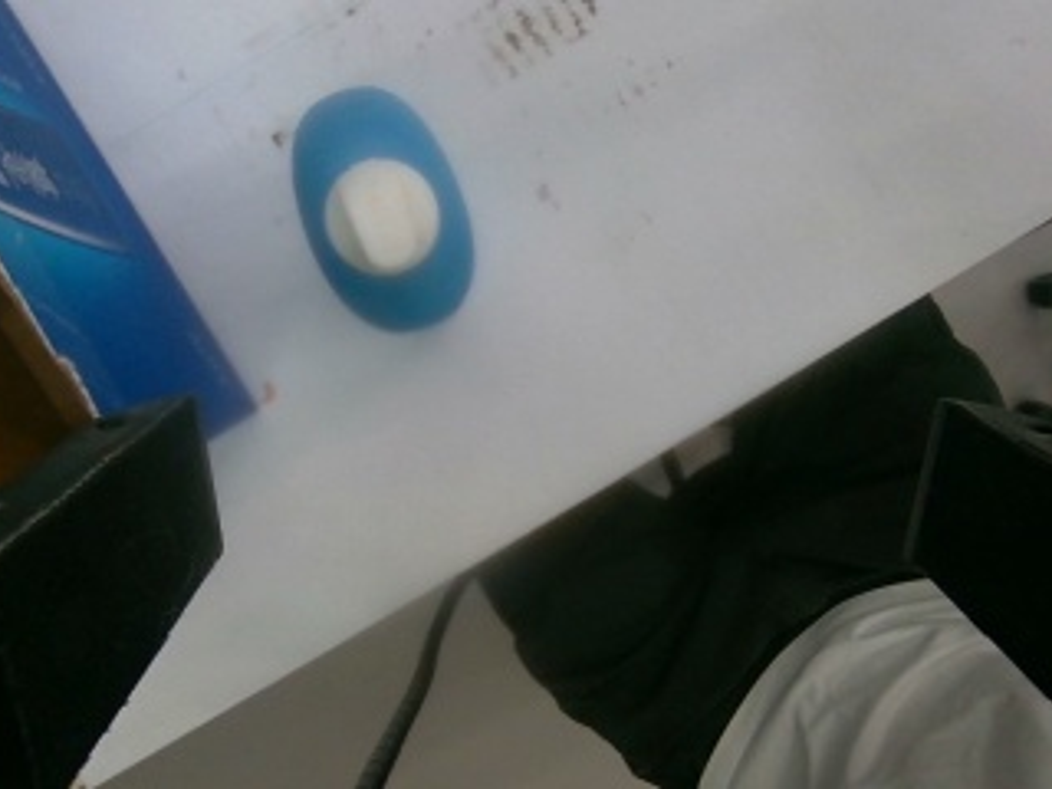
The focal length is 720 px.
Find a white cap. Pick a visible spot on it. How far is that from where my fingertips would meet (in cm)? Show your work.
Where the fingertips would meet: pixel (551, 442), depth: about 11.4 cm
White cap: pixel (379, 215), depth: about 19.7 cm
Ahead = object depth - fingertip depth = 19.7 - 11.4 = 8.3 cm
Right of the fingertips: about -4.0 cm
Down from the fingertips: about -5.7 cm
Straight-line distance = sqrt(ahead^2 + right^2 + down^2) = sqrt(8.3^2 + (-4.0)^2 + (-5.7)^2) = 10.8 cm
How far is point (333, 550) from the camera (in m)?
0.41
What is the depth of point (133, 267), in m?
0.33
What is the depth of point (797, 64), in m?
0.40
